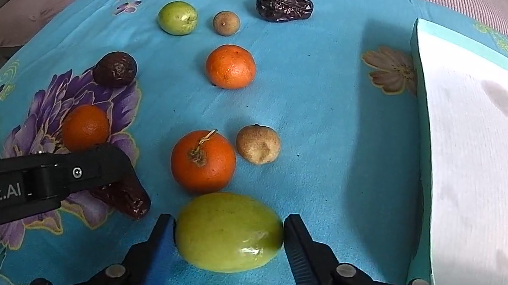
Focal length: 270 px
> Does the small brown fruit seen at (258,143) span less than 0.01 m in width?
no
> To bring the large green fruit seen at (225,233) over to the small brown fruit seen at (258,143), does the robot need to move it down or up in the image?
up
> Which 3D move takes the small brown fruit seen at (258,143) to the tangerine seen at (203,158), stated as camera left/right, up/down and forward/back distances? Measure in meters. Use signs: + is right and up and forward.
(-0.029, -0.008, -0.010)
